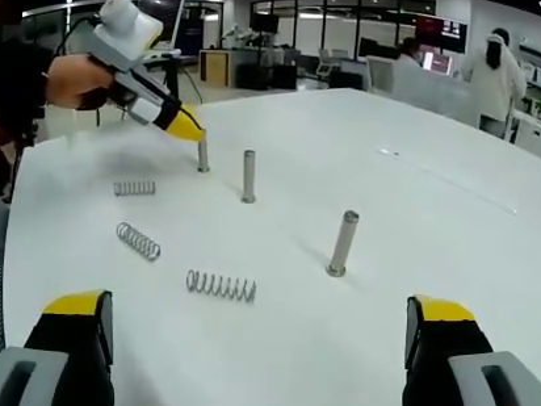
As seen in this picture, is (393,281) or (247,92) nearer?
(393,281)

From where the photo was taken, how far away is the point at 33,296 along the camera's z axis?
157 millimetres

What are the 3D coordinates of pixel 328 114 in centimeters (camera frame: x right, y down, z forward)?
(15.0, -22.0, 66.7)

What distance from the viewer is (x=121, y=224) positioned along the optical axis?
233 mm

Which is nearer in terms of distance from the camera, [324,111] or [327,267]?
[327,267]

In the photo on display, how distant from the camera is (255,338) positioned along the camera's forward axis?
169mm

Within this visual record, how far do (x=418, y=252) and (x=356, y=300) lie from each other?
0.315ft

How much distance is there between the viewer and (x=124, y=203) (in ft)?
0.937

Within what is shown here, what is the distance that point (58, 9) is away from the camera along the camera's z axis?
3462mm

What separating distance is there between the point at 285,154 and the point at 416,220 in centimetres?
22.2

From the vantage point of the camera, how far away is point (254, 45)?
4.605 meters

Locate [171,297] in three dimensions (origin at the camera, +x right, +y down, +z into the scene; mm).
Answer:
(-72, 72, 189)

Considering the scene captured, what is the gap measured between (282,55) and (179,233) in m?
5.484

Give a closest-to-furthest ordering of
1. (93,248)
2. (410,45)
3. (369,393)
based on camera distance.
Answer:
(369,393) → (93,248) → (410,45)

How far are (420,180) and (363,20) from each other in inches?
244.15

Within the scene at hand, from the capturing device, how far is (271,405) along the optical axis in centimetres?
12.9

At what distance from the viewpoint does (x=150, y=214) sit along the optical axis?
272 mm

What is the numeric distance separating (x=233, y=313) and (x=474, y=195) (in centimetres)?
39.6

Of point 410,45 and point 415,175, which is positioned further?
point 410,45

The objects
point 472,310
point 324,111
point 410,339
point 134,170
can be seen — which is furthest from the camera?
point 324,111

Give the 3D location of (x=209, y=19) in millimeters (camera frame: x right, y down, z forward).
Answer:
(-1313, -4041, 5058)

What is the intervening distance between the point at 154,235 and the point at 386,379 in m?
0.227

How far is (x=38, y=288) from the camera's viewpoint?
0.542 ft
